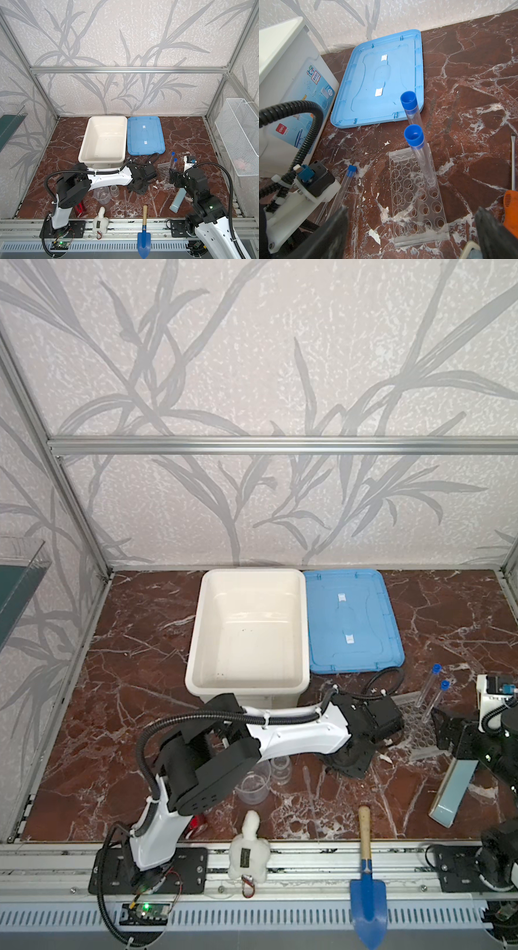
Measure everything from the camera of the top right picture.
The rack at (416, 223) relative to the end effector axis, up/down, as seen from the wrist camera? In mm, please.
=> Down by 140 millimetres
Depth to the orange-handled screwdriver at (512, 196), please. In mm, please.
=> 203 millimetres
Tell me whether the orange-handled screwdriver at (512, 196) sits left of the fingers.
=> No
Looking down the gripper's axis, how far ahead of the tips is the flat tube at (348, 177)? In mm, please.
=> 170 millimetres
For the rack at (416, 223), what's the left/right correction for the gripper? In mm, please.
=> Right by 13 millimetres
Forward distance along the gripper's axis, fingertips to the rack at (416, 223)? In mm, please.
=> 82 millimetres
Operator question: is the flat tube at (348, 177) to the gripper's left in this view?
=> Yes
